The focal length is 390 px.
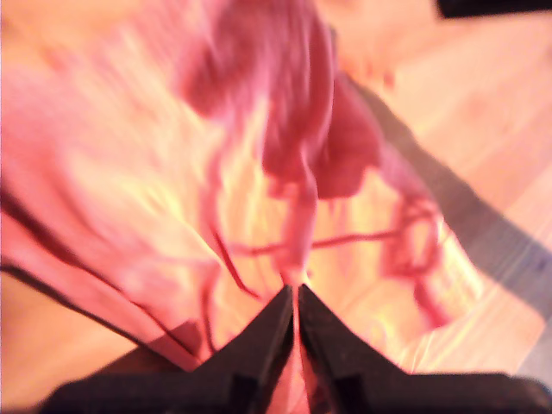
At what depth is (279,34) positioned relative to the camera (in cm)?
24.9

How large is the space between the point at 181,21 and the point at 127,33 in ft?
0.11

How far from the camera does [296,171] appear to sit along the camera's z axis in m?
0.23

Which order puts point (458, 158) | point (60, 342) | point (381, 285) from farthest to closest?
point (458, 158)
point (381, 285)
point (60, 342)

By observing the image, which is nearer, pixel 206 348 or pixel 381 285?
pixel 206 348

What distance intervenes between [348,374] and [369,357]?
0.048 feet

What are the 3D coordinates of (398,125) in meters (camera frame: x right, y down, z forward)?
(0.082, -0.065, 0.285)

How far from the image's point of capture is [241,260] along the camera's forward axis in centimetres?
20.6

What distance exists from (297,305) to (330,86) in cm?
18.1

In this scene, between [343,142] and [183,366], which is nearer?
[183,366]

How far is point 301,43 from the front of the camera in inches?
10.03

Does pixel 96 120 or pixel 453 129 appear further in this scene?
pixel 453 129

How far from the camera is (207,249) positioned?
200 millimetres

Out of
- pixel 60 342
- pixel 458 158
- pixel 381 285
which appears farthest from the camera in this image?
pixel 458 158

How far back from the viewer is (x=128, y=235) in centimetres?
18.4

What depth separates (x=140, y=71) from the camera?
0.682 ft

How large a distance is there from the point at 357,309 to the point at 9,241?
17.7 centimetres

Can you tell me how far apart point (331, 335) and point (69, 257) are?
0.13 m

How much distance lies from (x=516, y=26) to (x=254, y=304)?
0.40m

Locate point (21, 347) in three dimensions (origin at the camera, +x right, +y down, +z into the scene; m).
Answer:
(-0.107, 0.054, 0.158)

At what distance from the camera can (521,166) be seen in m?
0.34

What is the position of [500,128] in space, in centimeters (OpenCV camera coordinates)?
(18.6, -7.5, 34.1)

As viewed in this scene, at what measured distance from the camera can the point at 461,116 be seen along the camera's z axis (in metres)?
0.32
